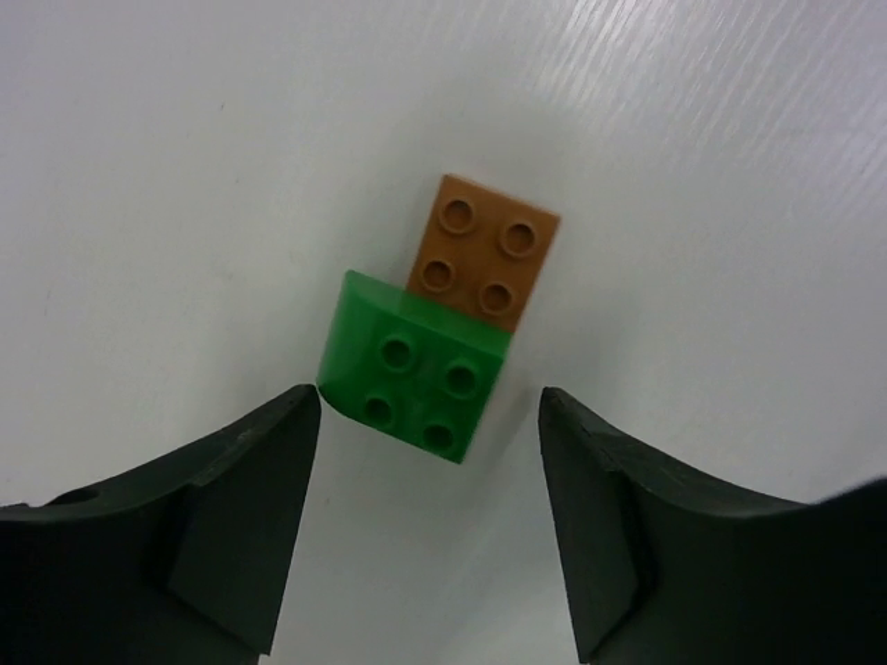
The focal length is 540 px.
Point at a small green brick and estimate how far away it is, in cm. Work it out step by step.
Location: (410, 367)
Opposite edges: (329, 335), (487, 399)
Size in pixels = sqrt((487 - 329)**2 + (399 - 335)**2) = 170 px
Actual size ~ 4.2 cm
Depth = focal length * actual size / size in pixels = 540 * 4.2 / 170 = 13.3 cm
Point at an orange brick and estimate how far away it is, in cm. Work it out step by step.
Location: (488, 238)
Opposite edges: (458, 310), (503, 195)
Size in pixels = sqrt((503 - 458)**2 + (310 - 195)**2) = 123 px
Actual size ~ 3.1 cm
Depth = focal length * actual size / size in pixels = 540 * 3.1 / 123 = 13.6 cm
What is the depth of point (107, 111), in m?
0.148
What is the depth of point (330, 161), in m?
0.146
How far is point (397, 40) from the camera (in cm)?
13.3
